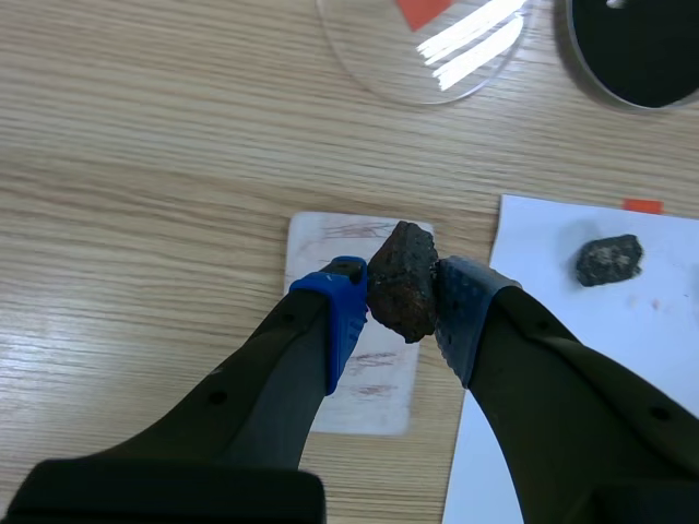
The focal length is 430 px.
How wide is the rough brown mineral chunk at 401,300 where the fingers would close on it? Tell me briefly.
Answer: 1.9 centimeters wide.
Length of the rough brown mineral chunk at 401,300? Answer in a sentence.
Answer: I make the rough brown mineral chunk at 401,300 about 3.4 centimeters.
Which has the larger depth value, the rough brown mineral chunk at 401,300 or the white paper at 639,321? Answer in a sentence.
Answer: The more distant is the white paper.
